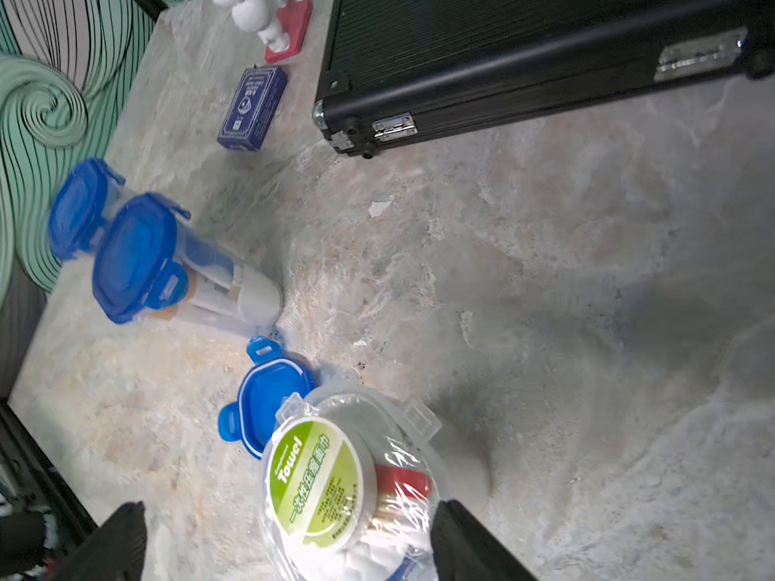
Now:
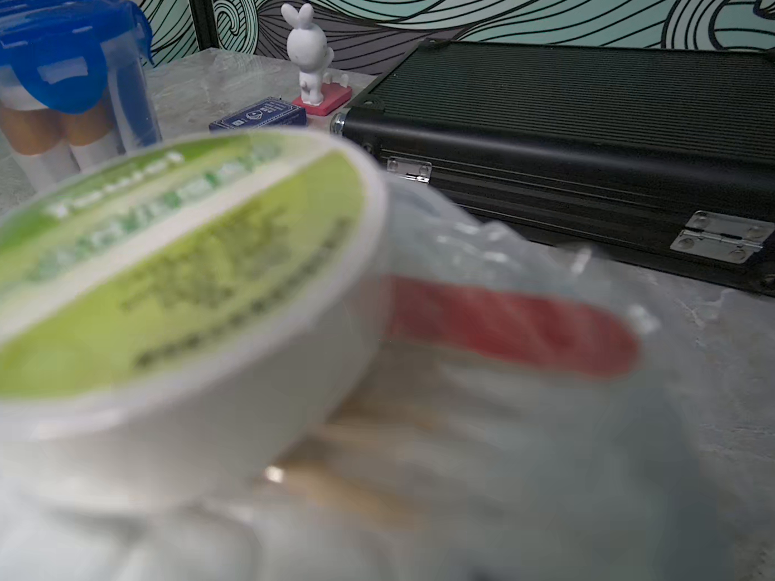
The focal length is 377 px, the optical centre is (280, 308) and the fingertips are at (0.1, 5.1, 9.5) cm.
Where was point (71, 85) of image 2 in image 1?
[175, 291]
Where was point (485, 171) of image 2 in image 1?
[457, 98]
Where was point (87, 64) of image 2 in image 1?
[176, 276]
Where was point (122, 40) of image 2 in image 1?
[178, 237]
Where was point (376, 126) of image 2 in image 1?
[350, 104]
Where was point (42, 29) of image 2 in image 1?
[149, 277]
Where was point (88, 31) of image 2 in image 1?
[167, 260]
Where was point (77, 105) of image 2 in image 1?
[178, 292]
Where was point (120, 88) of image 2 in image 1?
[189, 256]
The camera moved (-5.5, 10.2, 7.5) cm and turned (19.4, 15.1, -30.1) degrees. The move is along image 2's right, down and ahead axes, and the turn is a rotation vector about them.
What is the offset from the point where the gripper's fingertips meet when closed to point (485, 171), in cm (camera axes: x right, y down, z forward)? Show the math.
In image 1: (457, 98)
Lens distortion: small
With the camera's turn undone = (457, 98) rotated by (-19.4, -15.1, 30.1) degrees = (377, 321)
Disparity in y = 321 - 171 = 150 px
Pixels from centre = 321 - 308 = 13 px
Depth = (focal length · move down - pixels from centre · move ahead) / disparity = (377 · 10.2 - 13 · 7.5) / 150 = (3845.4 - 97.5) / 150 = 3747.9 / 150 = 25.0 cm
Right of the camera ≈ 13.6 cm
Down from the camera ≈ -8.4 cm
From the fingertips = (right, down, depth) - fingertips = (13.6, -8.4, 25.0) - (0.1, 5.1, 9.5) = (13.5, -13.5, 15.5) cm
Between the fingers? no
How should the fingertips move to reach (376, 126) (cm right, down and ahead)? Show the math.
In image 1: (350, 104)
Lens distortion: small
With the camera's turn undone = (350, 104) rotated by (-19.4, -15.1, 30.1) degrees = (301, 277)
Disparity in y = 277 - 126 = 151 px
Pixels from centre = 277 - 308 = -31 px
Depth = (focal length · move down - pixels from centre · move ahead) / disparity = (377 · 10.2 - (-31) · 7.5) / 151 = (3845.4 - (-232.5)) / 151 = 4077.9 / 151 = 27.0 cm
Right of the camera ≈ 6.8 cm
Down from the camera ≈ -12.2 cm
From the fingertips = (right, down, depth) - fingertips = (6.8, -12.2, 27.0) - (0.1, 5.1, 9.5) = (6.7, -17.3, 17.5) cm
Between the fingers? no
